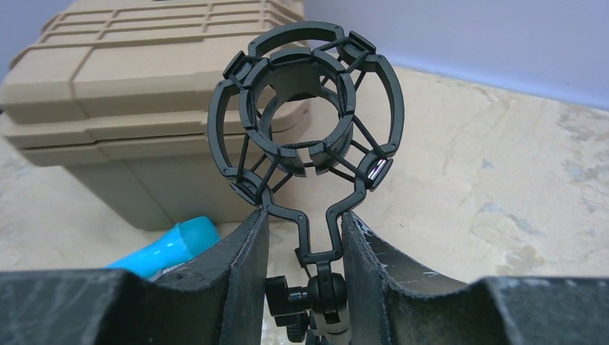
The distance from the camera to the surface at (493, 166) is 42.9 centimeters.
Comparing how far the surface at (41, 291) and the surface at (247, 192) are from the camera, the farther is the surface at (247, 192).
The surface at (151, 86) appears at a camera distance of 23.0 centimeters.
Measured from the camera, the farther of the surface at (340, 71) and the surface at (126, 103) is the surface at (126, 103).
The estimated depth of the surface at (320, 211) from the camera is 40.2 centimeters.
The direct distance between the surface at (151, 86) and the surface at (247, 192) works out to 13.5 centimeters.
